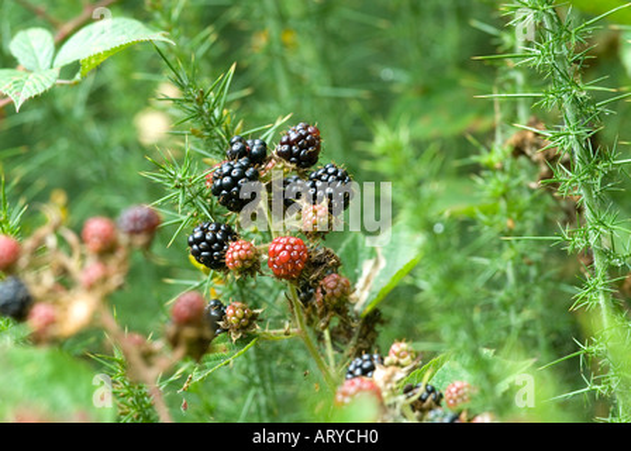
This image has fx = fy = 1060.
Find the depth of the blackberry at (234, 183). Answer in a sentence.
I'd say 0.391 metres.
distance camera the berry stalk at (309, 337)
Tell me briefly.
0.403 metres.
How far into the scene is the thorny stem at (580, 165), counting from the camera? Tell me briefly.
Roughly 0.393 metres.
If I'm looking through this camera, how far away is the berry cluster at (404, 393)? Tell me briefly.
Approximately 0.364 metres.
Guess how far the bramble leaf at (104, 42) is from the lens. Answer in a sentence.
The depth is 0.433 metres.
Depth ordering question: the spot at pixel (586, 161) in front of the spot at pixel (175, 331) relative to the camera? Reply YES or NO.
NO
